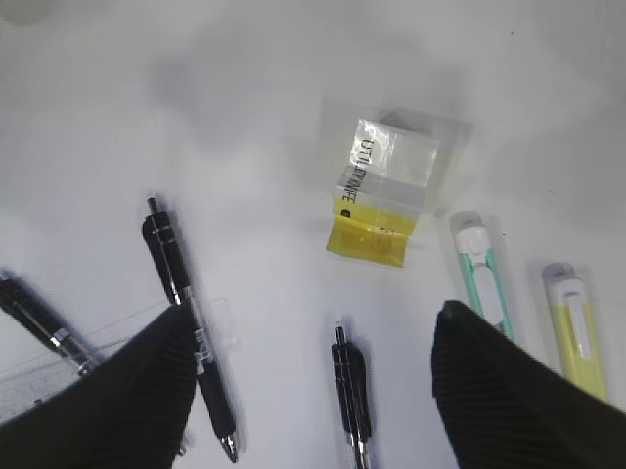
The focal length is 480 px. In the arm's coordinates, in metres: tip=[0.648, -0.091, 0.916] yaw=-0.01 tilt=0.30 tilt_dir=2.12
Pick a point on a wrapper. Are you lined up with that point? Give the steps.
Wrapper: at (380, 199)
Spot straight below the gripper: (345, 226)
Gap right in the image ≈ 0.018 m
Gap up in the image ≈ 0.017 m
Image right, in the arm's axes = (cos(yaw), sin(yaw)) = (cos(-0.01), sin(-0.01)) = (1.000, -0.010)
Image up, in the arm's axes = (-sin(yaw), cos(yaw)) = (0.010, 1.000)
Move = gap right * image right + gap up * image up = 0.018 * (1.000, -0.010) + 0.017 * (0.010, 1.000) = (0.018, 0.017) m
Target = tip + move = (0.648, -0.091) + (0.018, 0.017) = (0.666, -0.074) m
Distance to move = sqrt(0.018^2 + 0.017^2) = 0.025 m
Lined up (within 0.02 m)? 0.025 >= 0.02, so no
